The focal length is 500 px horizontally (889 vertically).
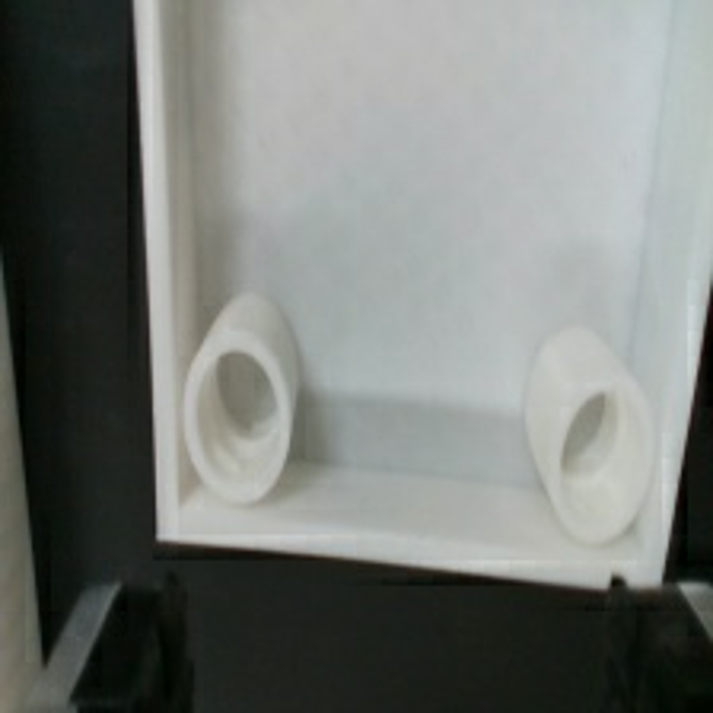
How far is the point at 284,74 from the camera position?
16.3cm

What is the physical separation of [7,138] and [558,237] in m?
0.185

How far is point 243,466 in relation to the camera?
0.531ft

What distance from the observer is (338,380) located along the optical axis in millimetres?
181

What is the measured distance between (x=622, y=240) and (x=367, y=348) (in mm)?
90

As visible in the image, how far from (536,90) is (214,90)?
10.4cm

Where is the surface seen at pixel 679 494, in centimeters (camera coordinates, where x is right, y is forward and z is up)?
(12.0, 19.0, -3.1)

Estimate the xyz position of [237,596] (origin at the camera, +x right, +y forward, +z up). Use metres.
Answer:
(-0.049, 0.197, -0.054)

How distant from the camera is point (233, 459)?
163 millimetres

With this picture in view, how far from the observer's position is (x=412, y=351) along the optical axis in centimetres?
18.0

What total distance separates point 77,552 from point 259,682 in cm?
7.5

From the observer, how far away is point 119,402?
0.182 meters

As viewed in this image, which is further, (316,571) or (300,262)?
(316,571)

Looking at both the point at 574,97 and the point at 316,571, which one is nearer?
the point at 574,97

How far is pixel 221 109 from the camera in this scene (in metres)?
0.163

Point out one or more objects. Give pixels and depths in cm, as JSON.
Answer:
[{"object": "panel", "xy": [399, 224], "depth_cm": 17.2}]

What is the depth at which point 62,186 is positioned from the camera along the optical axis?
16.8 cm
